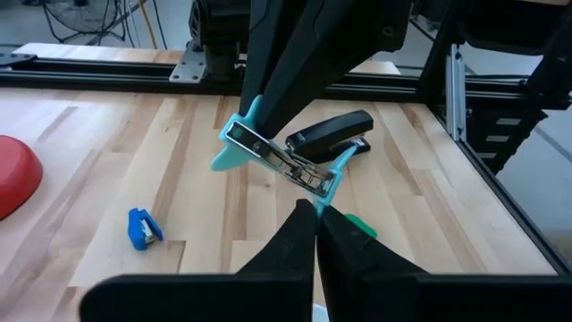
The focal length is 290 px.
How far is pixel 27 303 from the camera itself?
0.23 metres

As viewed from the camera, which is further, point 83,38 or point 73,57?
point 83,38

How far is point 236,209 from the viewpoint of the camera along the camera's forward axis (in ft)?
1.04

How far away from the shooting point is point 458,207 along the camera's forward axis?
13.58 inches

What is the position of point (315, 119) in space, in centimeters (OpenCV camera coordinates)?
(4.2, -7.1, 46.2)

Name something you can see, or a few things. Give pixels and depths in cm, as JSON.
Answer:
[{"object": "teal staple remover", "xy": [278, 156], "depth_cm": 10.6}, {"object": "black stapler", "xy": [330, 134], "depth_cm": 37.1}]

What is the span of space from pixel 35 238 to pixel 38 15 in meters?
3.75

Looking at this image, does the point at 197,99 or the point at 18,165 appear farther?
the point at 197,99

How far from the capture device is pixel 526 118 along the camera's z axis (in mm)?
551

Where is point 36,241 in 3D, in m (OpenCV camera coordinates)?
(-0.239, 0.073, 0.271)

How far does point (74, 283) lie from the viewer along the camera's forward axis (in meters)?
0.24

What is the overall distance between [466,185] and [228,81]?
0.39 meters

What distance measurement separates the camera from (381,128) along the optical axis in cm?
45.8

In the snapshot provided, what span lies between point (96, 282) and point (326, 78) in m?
0.26

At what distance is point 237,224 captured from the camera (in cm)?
30.3

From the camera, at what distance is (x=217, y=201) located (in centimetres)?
32.3

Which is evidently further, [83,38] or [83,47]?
[83,38]

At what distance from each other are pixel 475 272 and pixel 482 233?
0.06 m
